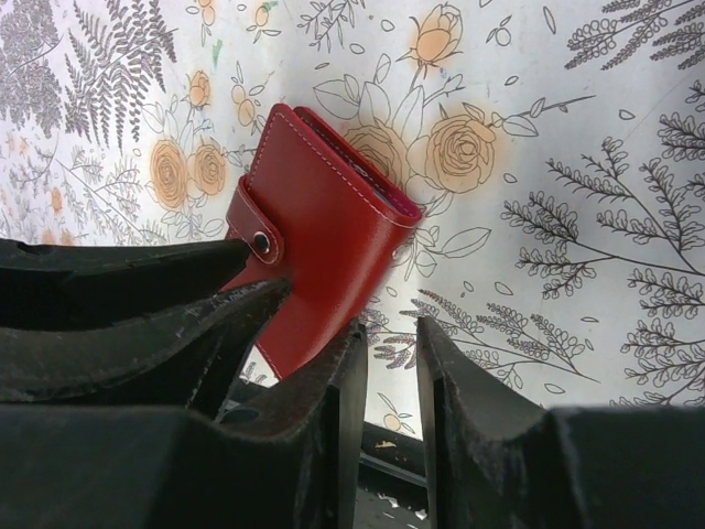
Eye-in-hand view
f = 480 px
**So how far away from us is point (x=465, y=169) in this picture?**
15.9cm

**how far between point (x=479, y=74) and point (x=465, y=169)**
3.0cm

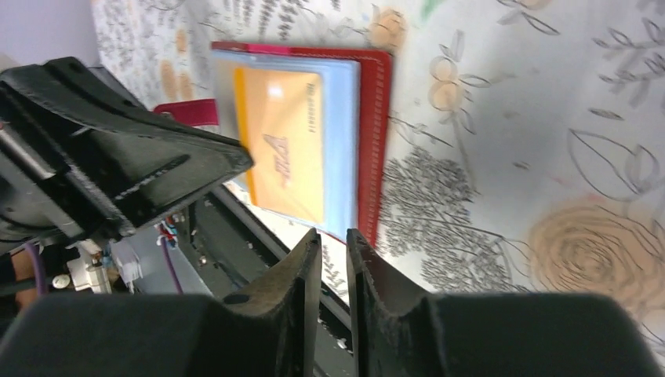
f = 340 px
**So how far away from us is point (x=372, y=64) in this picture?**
14.8cm

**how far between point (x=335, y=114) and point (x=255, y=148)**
6.1cm

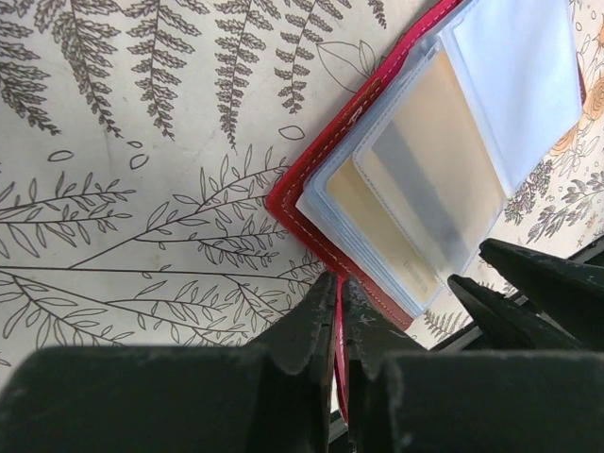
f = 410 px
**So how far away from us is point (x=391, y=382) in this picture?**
3.6cm

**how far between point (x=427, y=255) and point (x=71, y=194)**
12.9cm

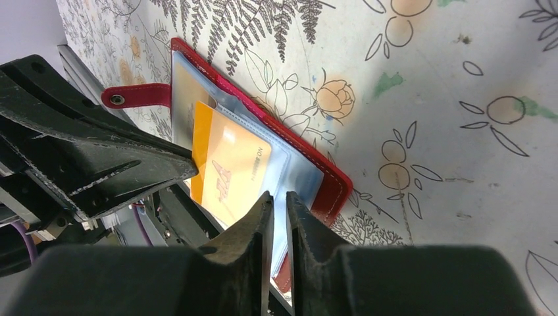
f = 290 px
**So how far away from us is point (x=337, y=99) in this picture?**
11.7cm

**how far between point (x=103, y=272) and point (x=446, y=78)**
9.6cm

